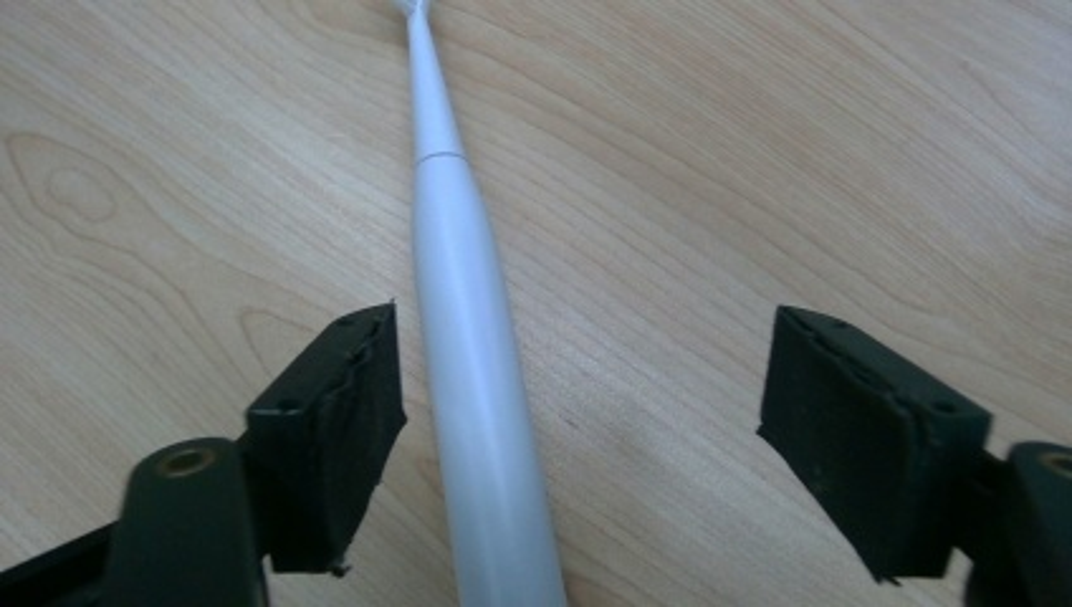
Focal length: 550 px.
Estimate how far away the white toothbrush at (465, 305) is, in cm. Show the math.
Physical size ~ 2.2 cm
Edges: (424, 312), (506, 299)
Apparent size = sqrt((506 - 424)**2 + (312 - 299)**2) = 83 px
Depth = focal length * physical size / apparent size = 550 * 2.2 / 83 = 14.6 cm
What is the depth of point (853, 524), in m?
0.07
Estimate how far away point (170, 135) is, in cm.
17.6
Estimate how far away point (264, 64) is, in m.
0.19
